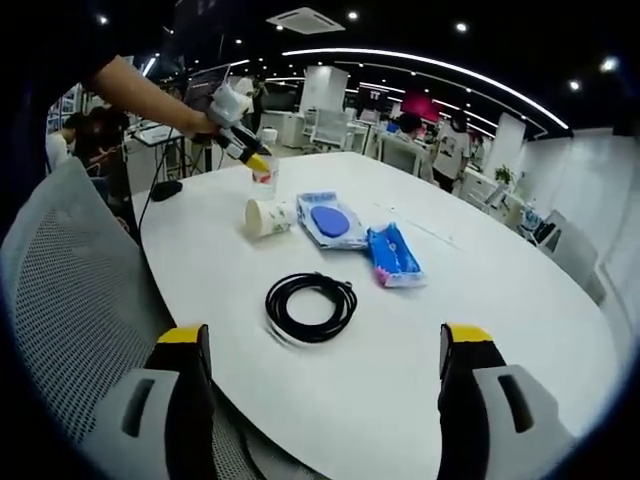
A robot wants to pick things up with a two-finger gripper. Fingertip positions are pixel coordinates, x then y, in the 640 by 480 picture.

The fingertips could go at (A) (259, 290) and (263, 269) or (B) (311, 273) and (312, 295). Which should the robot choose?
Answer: B

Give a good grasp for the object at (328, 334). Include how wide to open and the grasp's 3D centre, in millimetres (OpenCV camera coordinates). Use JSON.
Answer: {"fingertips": [[328, 305], [357, 321]], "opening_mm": 46, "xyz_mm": [25, 103, 268]}

